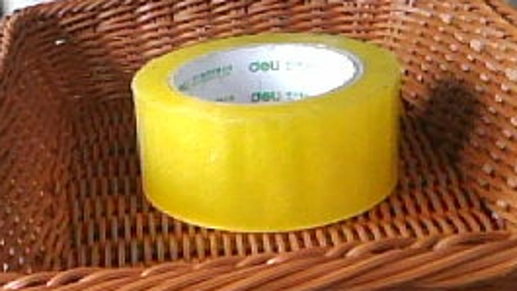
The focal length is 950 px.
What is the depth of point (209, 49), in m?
0.46
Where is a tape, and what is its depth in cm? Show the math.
Position in the image: (266, 131)
Endpoints: (137, 132), (397, 132)
Apparent size = 397 - 137 = 260 px
Physical size: about 10.8 cm
Depth = focal length * physical size / apparent size = 950 * 10.8 / 260 = 39.5 cm
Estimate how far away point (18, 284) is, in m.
0.26
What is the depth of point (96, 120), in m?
0.52
